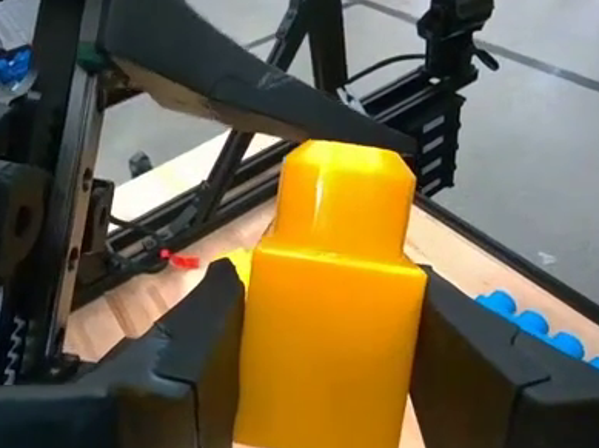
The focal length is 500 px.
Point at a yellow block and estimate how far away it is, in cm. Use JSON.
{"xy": [337, 284], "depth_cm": 8.8}
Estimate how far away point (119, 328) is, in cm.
54.1
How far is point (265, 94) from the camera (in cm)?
11.5
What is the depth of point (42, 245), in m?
0.117
